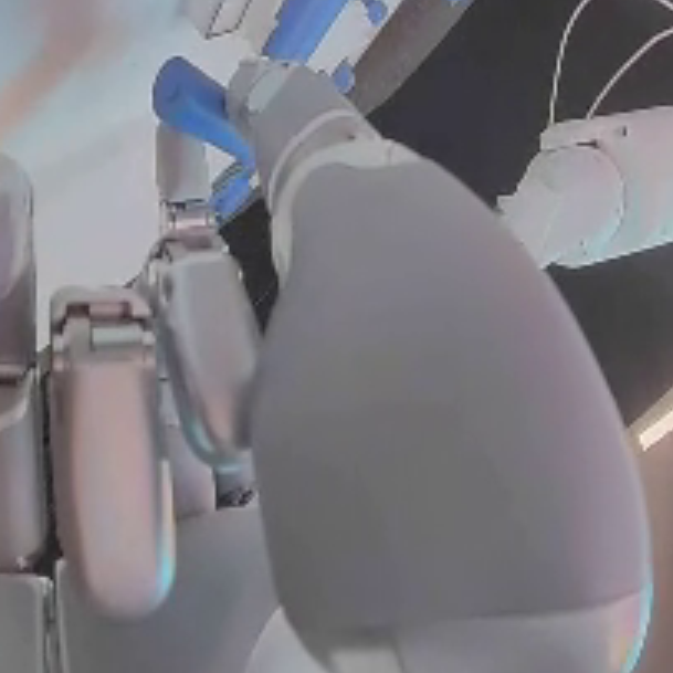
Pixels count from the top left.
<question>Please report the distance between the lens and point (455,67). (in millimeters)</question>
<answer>735</answer>
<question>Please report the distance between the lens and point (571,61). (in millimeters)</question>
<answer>625</answer>
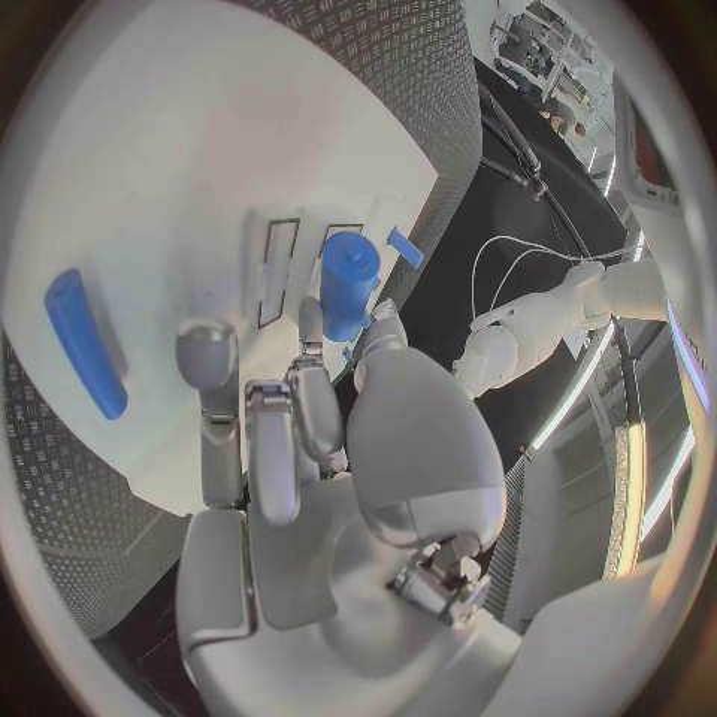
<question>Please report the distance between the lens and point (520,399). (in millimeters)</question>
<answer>695</answer>
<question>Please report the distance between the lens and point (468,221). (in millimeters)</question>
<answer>531</answer>
